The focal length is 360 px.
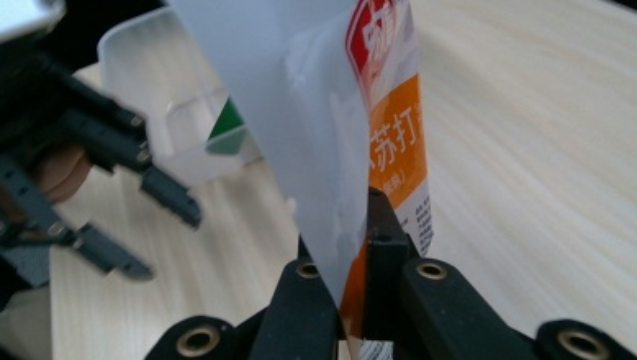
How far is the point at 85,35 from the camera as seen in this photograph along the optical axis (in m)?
0.857

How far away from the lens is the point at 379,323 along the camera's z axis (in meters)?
0.078

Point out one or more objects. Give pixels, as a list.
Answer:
- orange-and-white packet [377, 136]

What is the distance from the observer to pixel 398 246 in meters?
0.074

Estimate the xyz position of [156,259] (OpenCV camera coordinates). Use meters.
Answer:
(-0.127, 0.062, 0.277)

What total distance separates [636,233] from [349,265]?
0.847 ft

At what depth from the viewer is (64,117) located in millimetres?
189

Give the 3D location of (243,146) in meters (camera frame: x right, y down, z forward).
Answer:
(-0.061, -0.027, 0.289)

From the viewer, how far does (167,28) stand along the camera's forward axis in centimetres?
33.2

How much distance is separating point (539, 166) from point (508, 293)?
4.35 inches

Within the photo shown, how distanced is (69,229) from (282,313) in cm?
15.2

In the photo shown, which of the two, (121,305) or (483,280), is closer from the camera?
(483,280)

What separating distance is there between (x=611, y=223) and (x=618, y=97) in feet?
0.433

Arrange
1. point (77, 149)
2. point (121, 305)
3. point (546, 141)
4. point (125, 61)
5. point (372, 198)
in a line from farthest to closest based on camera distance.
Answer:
point (125, 61), point (546, 141), point (121, 305), point (77, 149), point (372, 198)

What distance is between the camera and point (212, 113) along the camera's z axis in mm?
370

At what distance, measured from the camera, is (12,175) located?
16.8cm

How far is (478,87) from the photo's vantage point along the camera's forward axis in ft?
1.107

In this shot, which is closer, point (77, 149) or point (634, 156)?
point (77, 149)
